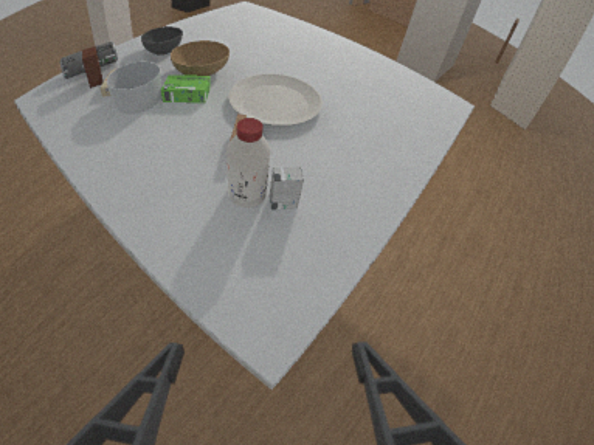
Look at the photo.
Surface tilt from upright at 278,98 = 90°
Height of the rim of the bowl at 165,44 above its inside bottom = 4.1 cm
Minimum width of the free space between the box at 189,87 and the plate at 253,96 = 4.2 cm
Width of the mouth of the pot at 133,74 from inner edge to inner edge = 10.0 cm
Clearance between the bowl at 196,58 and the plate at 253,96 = 4.9 cm
